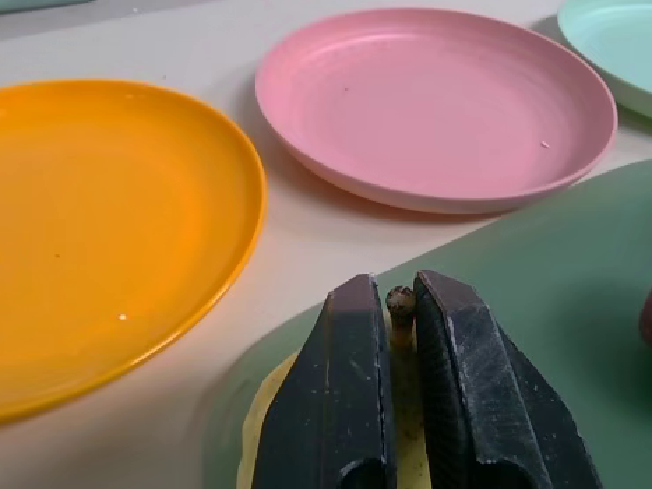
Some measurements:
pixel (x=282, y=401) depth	6.6 cm.
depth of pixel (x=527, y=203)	25.8 cm.
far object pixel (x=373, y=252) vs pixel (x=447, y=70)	Pixel (x=447, y=70).
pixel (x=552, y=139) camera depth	29.7 cm.
